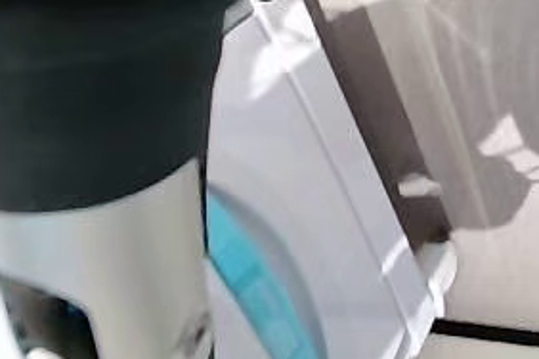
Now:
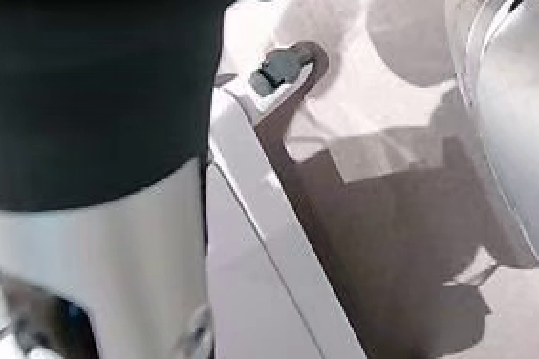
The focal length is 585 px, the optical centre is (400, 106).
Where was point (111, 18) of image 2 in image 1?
on the gripper
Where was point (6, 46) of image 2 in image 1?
on the gripper
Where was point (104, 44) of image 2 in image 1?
on the gripper
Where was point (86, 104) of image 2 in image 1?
on the gripper
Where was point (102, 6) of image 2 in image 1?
on the gripper
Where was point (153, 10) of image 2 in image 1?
on the gripper
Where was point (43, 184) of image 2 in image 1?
on the gripper
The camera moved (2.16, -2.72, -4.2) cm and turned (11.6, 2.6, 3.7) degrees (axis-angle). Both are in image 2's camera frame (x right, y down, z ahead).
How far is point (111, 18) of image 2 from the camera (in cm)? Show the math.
In image 1: it moves with the camera, so can't triangulate
Depth ≈ 4.8 cm
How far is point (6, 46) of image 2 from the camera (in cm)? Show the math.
In image 1: it moves with the camera, so can't triangulate
Depth ≈ 4.6 cm
